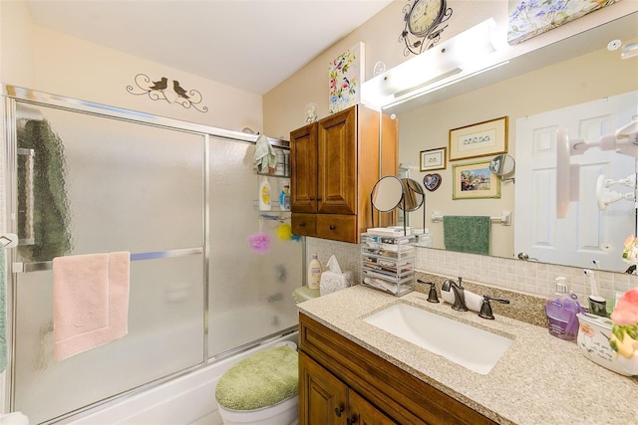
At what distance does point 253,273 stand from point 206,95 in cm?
166

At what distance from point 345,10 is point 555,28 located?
1.03 metres

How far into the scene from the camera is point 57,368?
3.94ft

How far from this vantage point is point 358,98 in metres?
1.48

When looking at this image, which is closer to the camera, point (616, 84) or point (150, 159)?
point (616, 84)

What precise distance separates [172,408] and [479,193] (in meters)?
2.05

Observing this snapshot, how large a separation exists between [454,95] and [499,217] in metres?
0.61

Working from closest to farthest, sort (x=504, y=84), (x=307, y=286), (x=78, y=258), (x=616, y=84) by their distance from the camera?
(x=616, y=84), (x=504, y=84), (x=78, y=258), (x=307, y=286)

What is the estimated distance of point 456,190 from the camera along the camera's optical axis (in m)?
1.11

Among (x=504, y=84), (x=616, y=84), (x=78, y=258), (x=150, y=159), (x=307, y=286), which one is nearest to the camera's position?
(x=616, y=84)

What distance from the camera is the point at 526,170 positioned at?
3.04 ft

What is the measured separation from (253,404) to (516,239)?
4.49 feet

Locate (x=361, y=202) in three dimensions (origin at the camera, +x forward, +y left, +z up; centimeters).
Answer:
(127, -23, 5)

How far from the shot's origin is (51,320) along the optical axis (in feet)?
3.84

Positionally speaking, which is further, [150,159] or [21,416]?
[150,159]

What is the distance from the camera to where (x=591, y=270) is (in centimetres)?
79

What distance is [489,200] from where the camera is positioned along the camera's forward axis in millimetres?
1007

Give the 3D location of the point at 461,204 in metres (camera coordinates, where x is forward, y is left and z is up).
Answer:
(1.10, -0.66, 0.04)

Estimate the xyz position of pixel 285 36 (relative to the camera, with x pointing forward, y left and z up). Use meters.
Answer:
(1.62, 0.23, 1.20)

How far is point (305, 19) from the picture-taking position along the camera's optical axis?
147 cm

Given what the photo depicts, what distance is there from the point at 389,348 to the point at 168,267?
1375 millimetres

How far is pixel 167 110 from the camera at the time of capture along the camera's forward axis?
199 centimetres

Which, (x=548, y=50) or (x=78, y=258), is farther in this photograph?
(x=78, y=258)
